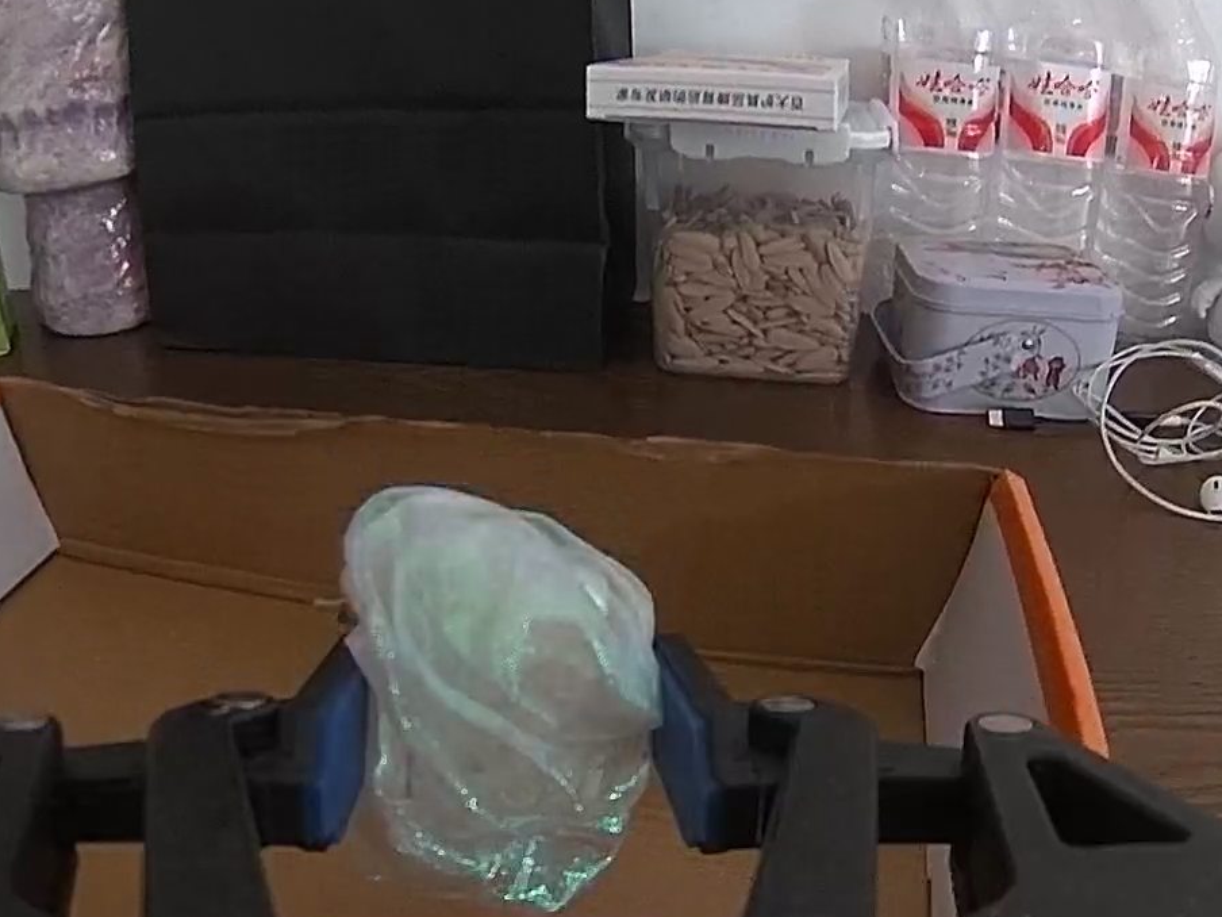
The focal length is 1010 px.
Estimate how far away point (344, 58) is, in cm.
45.3
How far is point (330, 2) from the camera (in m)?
0.444
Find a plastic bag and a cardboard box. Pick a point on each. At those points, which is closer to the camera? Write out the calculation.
Plastic bag: at (499, 643), depth ≈ 11.7 cm
Cardboard box: at (905, 594), depth ≈ 25.9 cm
Comparison: 11.7 < 25.9
Closer to the camera: plastic bag
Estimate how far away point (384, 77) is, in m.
0.452
